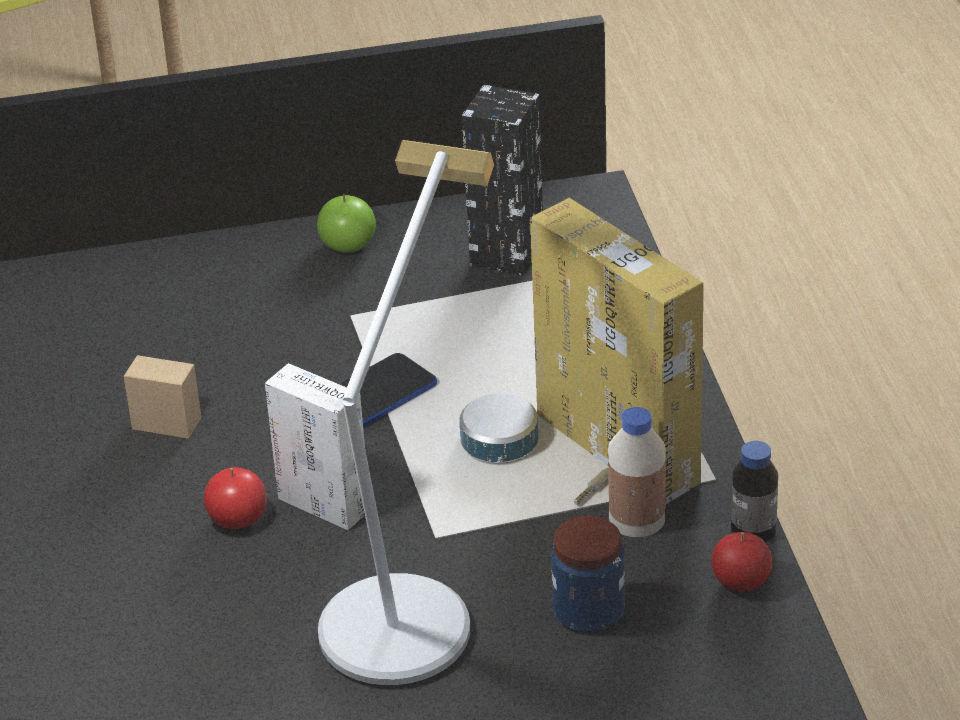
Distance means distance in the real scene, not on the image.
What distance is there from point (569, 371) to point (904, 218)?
1.747 metres

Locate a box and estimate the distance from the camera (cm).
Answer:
(510, 181), 300.1 cm

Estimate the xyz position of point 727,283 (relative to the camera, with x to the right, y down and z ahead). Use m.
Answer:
(0.405, -0.125, 4.265)

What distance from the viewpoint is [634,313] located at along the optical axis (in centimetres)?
262.7

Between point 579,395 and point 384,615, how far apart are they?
0.345m

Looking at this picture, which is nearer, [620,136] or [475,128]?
[475,128]

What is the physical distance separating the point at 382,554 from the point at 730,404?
1.589 metres

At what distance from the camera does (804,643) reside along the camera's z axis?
257.3 centimetres

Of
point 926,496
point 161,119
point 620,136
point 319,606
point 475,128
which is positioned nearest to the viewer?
point 319,606

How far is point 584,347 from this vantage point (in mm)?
2731

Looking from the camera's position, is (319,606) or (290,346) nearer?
(319,606)

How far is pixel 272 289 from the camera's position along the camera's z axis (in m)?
3.079

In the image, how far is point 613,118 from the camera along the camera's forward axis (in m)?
4.672

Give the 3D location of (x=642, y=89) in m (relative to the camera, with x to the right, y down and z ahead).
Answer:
(0.296, -0.493, 4.745)

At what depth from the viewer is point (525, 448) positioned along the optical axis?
9.197ft

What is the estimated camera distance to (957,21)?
4.888 metres

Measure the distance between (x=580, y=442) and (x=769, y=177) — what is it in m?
1.775

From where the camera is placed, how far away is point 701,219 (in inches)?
173.69
